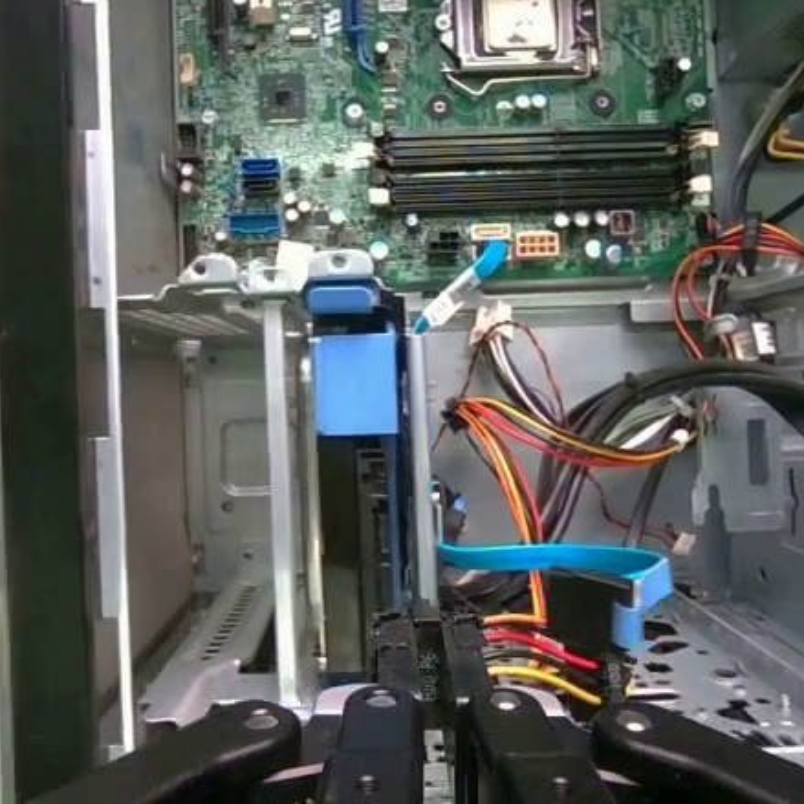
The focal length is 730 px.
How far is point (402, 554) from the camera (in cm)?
19.7
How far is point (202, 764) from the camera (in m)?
0.096
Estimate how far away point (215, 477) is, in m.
0.343
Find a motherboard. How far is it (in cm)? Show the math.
Position in the image: (411, 94)
Opposite edges: (178, 107), (709, 107)
Span in the image = 709 - 178 = 531 px
True span ≈ 24.6 cm
Distance = focal length * true span / span in the image = 730 * 24.6 / 531 = 33.8 cm
